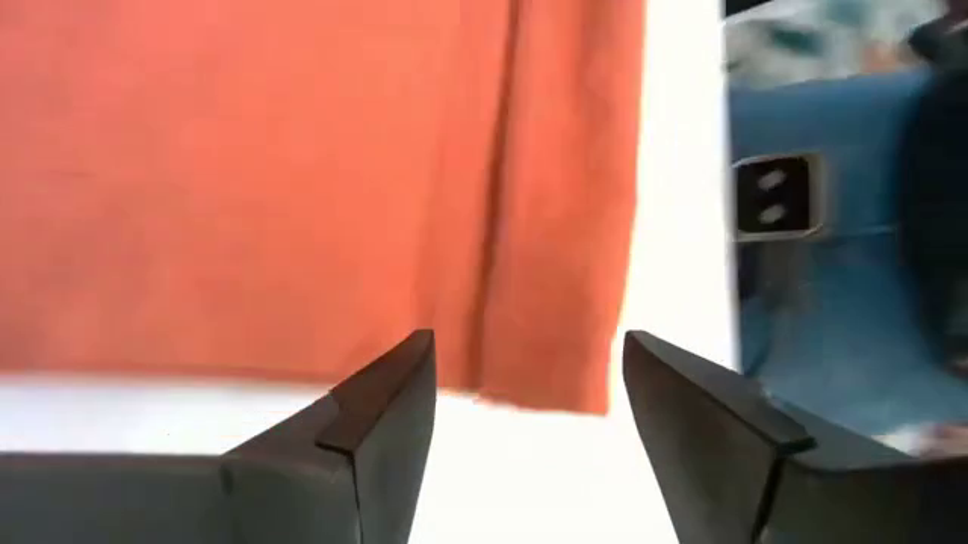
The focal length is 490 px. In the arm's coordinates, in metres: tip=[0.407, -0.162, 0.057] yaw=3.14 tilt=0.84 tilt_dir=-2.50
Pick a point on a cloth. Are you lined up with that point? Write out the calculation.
Cloth: pixel (257, 182)
Going straight down, the gripper lands at: (398, 354)
Error right in the picture ≈ -0.044 m
Error up in the picture ≈ 0.046 m
Picture right, in the arm's axes = (cos(yaw), sin(yaw)) = (cos(3.14), sin(3.14)) = (-1.000, 0.002)
Picture up, in the arm's axes = (-sin(yaw), cos(yaw)) = (-0.002, -1.000)
Move = error right × picture right + error up × picture up = -0.044 × (-1.000, 0.002) + 0.046 × (-0.002, -1.000) = (0.044, -0.046) m
Target = tip + move = (0.407, -0.162) + (0.044, -0.046) = (0.451, -0.208) m
Length of the move = √(0.044² + (-0.046)²) = 0.064 m
Lined up (within 0.02 m)? 0.064 ≥ 0.02, so no
